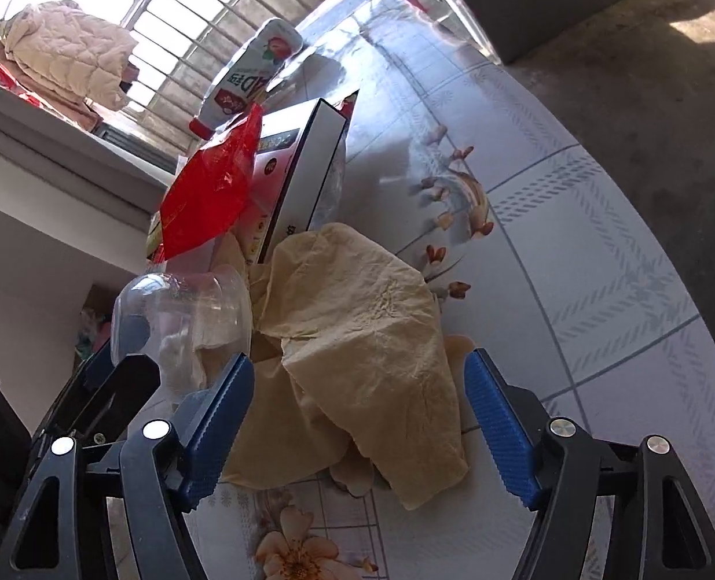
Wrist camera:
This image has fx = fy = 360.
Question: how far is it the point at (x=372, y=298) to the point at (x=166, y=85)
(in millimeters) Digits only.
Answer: 2482

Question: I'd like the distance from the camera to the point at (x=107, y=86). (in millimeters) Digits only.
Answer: 1213

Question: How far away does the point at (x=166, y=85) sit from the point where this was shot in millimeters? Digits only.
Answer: 1805

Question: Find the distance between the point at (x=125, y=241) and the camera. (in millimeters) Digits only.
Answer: 1190

